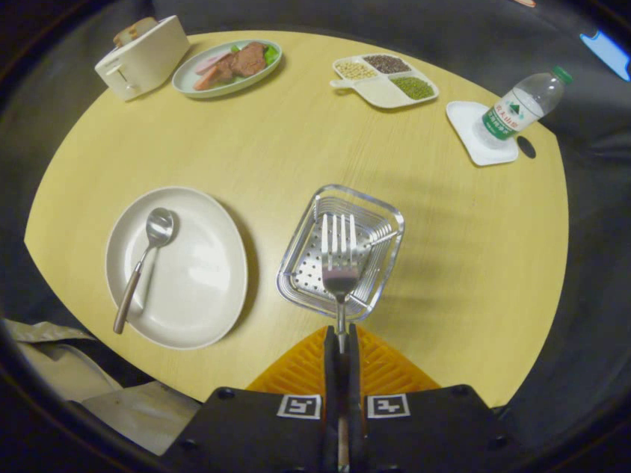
pixel (497, 373) depth estimate ... 238 mm
camera-to-pixel (460, 270) distance ... 272 mm
pixel (429, 271) / pixel (188, 291) distance ... 293 mm
pixel (429, 271) depth value ... 273 mm
3D distance between pixel (460, 270) and pixel (497, 373) ... 218 mm
pixel (536, 292) ↔ pixel (181, 279) distance ... 512 mm
pixel (181, 279) depth (from camera) ... 263 mm
